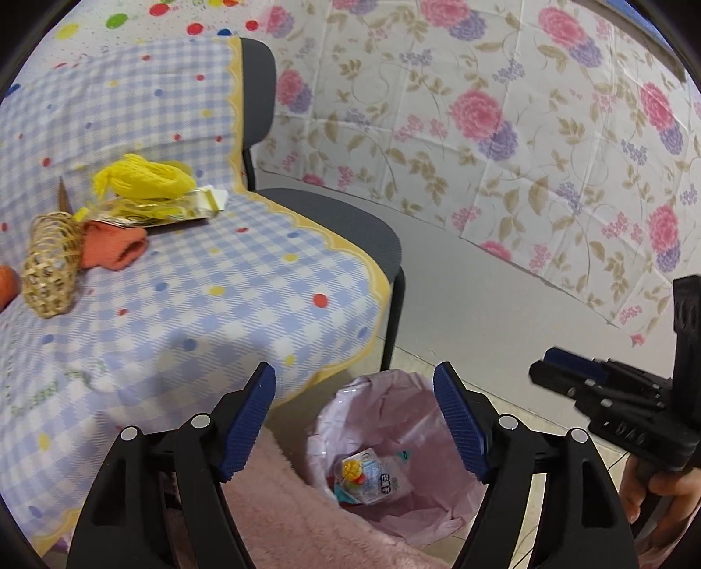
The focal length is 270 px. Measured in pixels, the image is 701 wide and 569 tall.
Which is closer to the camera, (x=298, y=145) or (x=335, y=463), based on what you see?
(x=335, y=463)

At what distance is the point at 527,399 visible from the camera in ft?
2.164

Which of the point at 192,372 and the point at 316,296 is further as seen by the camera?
the point at 316,296

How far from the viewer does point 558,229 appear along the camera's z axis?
0.425 metres

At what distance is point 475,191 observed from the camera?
49.0 cm

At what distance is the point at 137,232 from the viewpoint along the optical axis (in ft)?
0.791

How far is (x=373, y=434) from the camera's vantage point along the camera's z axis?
0.461m

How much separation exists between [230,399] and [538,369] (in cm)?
18.4

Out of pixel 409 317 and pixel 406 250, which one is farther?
pixel 409 317

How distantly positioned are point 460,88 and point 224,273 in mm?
542

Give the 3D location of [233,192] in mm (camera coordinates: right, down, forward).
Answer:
(-228, -202, 453)

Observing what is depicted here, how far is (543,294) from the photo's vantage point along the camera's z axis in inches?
20.00

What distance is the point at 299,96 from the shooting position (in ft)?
1.842

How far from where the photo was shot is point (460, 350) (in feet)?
2.327

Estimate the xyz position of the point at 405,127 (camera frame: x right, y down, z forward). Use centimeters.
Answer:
(11.3, -36.9, 49.2)

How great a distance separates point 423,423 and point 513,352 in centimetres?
35.5

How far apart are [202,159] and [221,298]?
338mm

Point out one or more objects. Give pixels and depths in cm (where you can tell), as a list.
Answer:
- gold wrapper [175,210]: 28.5 cm
- checked cloth [228,280]: 24.1 cm
- wicker ball [50,272]
- pink liner [333,407]: 35.8 cm
- orange cloth [118,250]
- pink fluffy rug [302,517]: 16.2 cm
